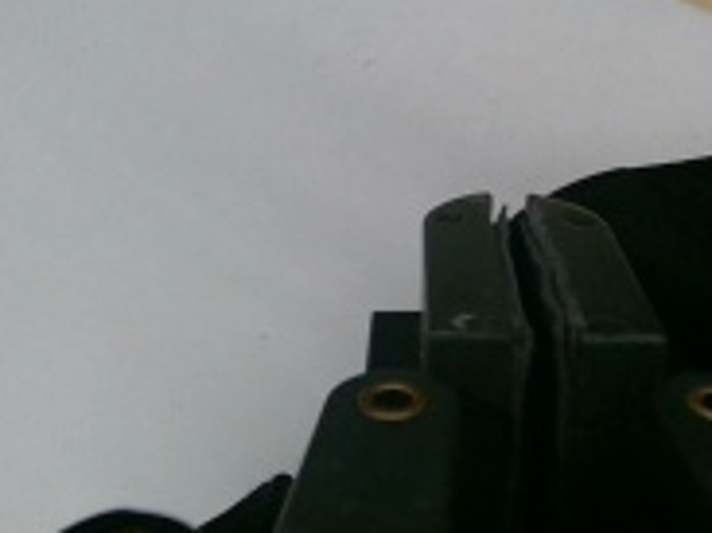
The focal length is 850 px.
(1) Please tell me the depth of pixel (258, 196) as seen from the camera. (in cm)
Solution: 18.1cm.
(2) From the camera's viewpoint, is pixel (527, 289) closer in than pixel (126, 184)? (Y/N)
Solution: Y.
(3) how far between pixel (165, 468) and pixel (126, 184)
(in cm)
Solution: 6.5cm.
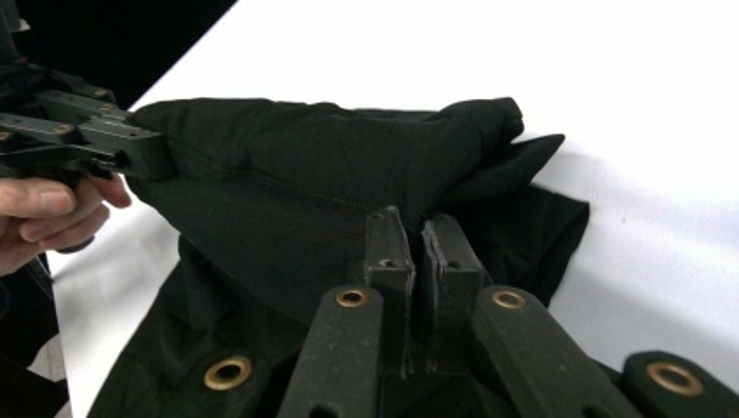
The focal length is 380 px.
(4) Please tell me the depth of pixel (616, 283) as seen from the camera. (in cm)
Solution: 13.2cm.
(5) From the camera's viewpoint, is pixel (705, 157) closer in than pixel (509, 349)? (Y/N)
Solution: N.
(6) how far between pixel (250, 197) and pixel (616, 283)
(in cm)
Solution: 14.7cm.
